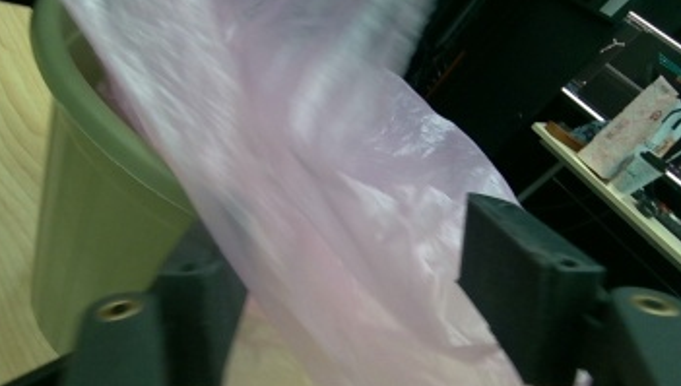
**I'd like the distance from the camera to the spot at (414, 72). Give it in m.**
2.01 m.

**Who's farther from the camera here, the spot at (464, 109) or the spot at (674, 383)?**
The spot at (464, 109).

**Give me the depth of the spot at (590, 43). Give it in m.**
1.44 m.

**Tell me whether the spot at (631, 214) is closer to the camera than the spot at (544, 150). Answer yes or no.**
Yes.

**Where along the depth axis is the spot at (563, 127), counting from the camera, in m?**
1.55 m.

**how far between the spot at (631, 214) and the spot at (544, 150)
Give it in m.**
0.49 m.

